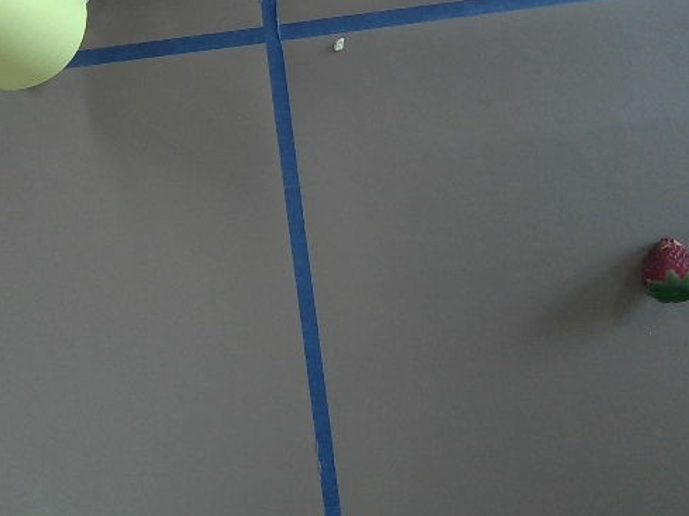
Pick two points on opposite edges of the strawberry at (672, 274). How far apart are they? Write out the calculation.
Real size: about 3.6 cm
Edges: (672, 238), (672, 301)
Apparent size = 301 - 238 = 63 px
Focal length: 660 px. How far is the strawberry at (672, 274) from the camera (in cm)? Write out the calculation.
Distance = focal length * real size / apparent size = 660 * 3.6 / 63 = 37.7 cm
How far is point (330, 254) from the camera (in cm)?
39.4
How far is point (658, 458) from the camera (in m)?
0.393
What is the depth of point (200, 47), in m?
0.393
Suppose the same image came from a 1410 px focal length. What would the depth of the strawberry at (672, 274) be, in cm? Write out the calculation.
Distance = focal length * real size / apparent size = 1410 * 3.6 / 63 = 80.6 cm
